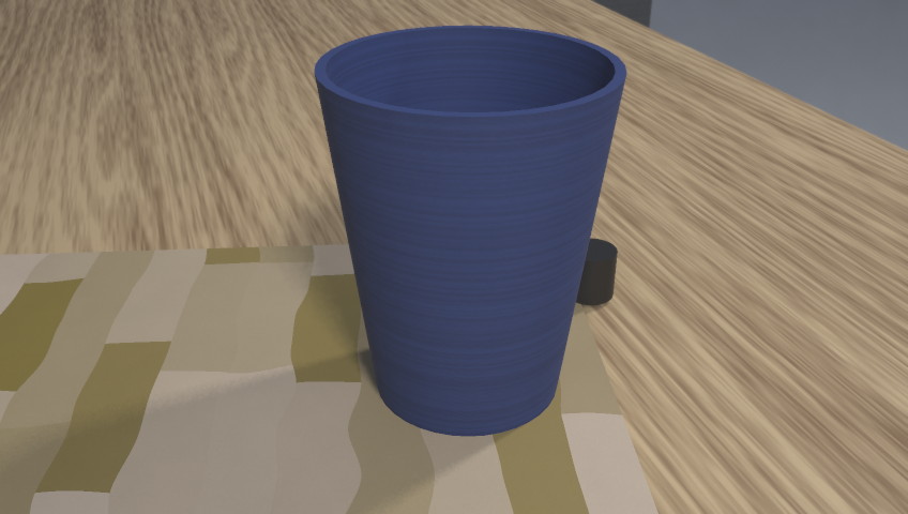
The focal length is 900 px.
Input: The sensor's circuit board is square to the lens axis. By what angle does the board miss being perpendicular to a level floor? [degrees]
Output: 29 deg
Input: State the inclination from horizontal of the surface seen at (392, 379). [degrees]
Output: 83 deg
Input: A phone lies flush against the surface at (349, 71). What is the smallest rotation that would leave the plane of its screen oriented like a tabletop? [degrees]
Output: 83 deg
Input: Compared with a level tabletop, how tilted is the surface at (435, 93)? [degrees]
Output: 83 deg
